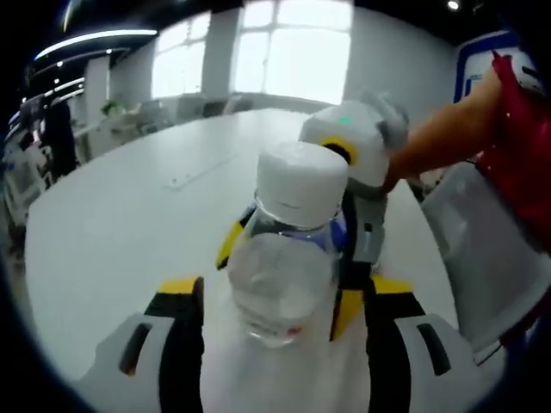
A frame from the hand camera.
1. camera to the spot at (318, 224) distance pls
(A) 7.3 cm (B) 2.1 cm (C) 13.6 cm (D) 3.9 cm
A
2. how much behind the spot at (297, 210) is the spot at (132, 264)
(A) 7.6 cm (B) 10.9 cm
B
3. Need the closer of the spot at (349, 248) and the spot at (368, 121) to the camera.
(A) the spot at (368, 121) (B) the spot at (349, 248)
A
4. Please tell me the depth of the spot at (399, 256) as seen from the camera.
(A) 68.0 cm (B) 25.8 cm (C) 41.9 cm (D) 110.5 cm
B
5. In this picture, how far from the camera is the spot at (277, 195)?
(A) 10.6 cm (B) 16.6 cm (C) 6.8 cm (D) 4.3 cm
C
